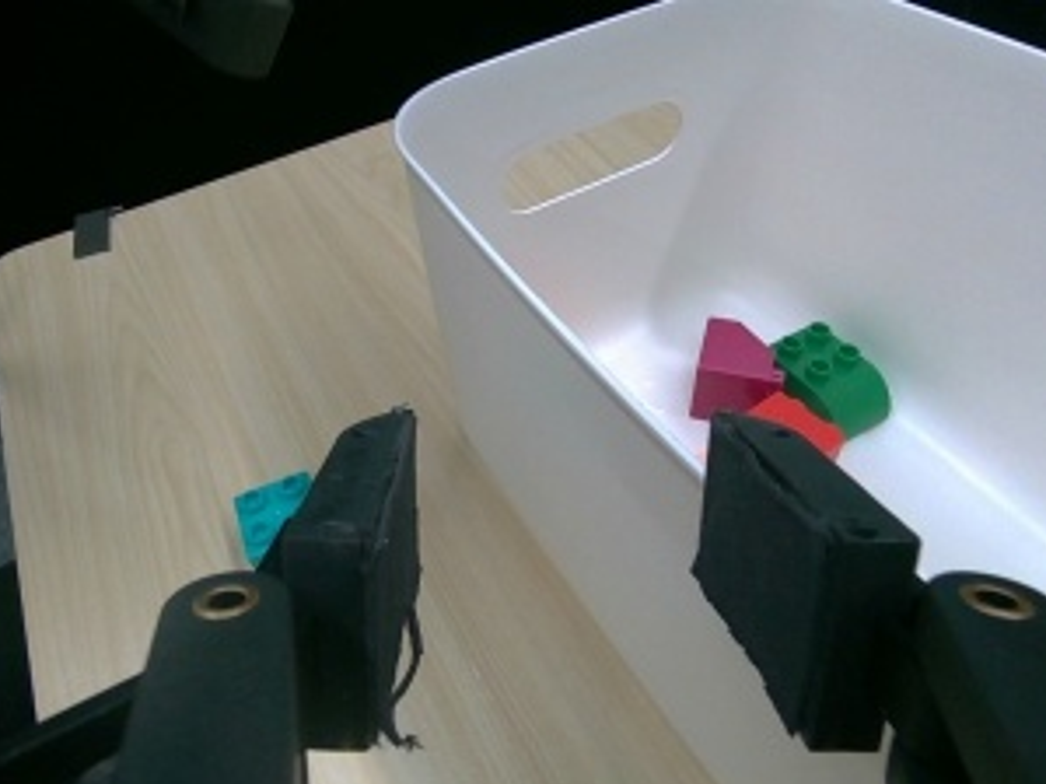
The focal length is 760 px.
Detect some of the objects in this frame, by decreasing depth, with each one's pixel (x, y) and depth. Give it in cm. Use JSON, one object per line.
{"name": "teal toy block", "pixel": [823, 372], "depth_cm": 30.7}
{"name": "red toy block", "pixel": [736, 369], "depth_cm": 30.3}
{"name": "teal toy block", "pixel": [264, 509], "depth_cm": 29.8}
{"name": "red toy block", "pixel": [788, 411], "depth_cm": 29.0}

